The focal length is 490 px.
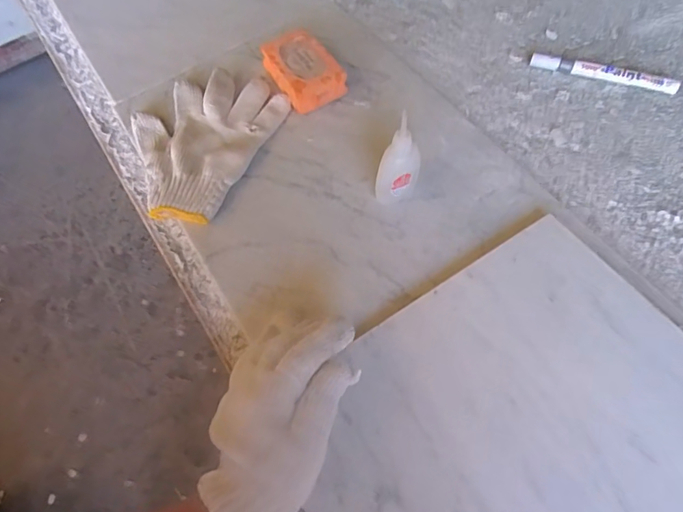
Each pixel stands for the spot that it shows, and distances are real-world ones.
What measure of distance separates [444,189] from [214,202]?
0.221 m

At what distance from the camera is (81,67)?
595mm

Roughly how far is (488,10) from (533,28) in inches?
2.41

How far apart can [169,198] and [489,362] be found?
0.320 metres

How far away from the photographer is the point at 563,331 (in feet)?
1.267

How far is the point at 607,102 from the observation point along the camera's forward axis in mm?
538

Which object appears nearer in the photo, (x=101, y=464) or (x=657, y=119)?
(x=657, y=119)

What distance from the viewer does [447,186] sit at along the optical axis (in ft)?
1.560

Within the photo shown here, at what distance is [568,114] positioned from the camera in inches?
20.87

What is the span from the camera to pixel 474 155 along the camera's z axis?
0.492m

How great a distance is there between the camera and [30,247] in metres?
1.336

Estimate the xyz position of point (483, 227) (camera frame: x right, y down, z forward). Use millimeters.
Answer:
(127, -25, 453)

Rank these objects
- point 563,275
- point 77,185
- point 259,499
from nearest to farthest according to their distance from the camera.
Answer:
1. point 259,499
2. point 563,275
3. point 77,185

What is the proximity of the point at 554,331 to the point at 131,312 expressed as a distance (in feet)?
3.979

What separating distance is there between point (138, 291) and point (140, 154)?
3.088 feet

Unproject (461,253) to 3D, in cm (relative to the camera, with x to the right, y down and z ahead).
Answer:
(10.4, -0.2, 44.1)

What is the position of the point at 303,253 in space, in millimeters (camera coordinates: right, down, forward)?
(-35, -3, 443)

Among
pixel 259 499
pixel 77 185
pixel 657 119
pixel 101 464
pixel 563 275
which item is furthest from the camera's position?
pixel 77 185

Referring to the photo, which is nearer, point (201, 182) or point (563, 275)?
point (563, 275)

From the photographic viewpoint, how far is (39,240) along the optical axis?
1406 millimetres

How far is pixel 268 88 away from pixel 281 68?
29mm

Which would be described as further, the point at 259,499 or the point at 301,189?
the point at 301,189

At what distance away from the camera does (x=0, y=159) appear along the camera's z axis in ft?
5.219
